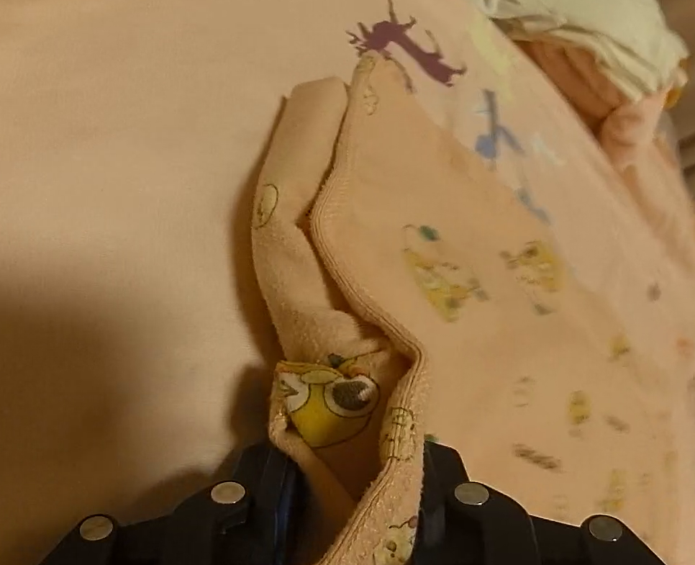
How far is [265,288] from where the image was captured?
0.12 metres

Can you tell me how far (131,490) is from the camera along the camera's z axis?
0.08 meters

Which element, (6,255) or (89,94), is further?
(89,94)

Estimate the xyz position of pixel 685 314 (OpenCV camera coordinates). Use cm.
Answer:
(55.0, 4.6, 56.9)

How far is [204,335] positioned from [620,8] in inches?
21.59

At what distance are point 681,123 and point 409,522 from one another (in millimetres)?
1672

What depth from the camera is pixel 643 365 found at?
0.961 feet

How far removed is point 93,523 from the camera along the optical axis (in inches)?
2.49

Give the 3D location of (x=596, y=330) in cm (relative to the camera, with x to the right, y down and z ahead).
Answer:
(15.6, 2.9, 24.6)

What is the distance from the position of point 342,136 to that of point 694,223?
0.82m

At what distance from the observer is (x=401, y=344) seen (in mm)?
109

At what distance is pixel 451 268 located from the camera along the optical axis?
0.576 ft

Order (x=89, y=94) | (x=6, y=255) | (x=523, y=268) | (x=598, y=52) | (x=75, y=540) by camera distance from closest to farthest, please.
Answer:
(x=75, y=540)
(x=6, y=255)
(x=89, y=94)
(x=523, y=268)
(x=598, y=52)

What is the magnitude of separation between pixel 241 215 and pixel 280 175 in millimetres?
17

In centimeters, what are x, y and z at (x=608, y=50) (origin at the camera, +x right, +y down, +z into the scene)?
(27.1, -24.6, 36.0)

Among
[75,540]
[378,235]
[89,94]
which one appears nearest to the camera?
[75,540]

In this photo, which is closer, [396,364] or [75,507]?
[75,507]

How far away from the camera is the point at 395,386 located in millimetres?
100

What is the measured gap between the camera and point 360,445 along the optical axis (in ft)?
0.30

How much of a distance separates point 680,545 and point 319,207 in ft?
1.65

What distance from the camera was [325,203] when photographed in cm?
13.2

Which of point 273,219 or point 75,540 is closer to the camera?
point 75,540
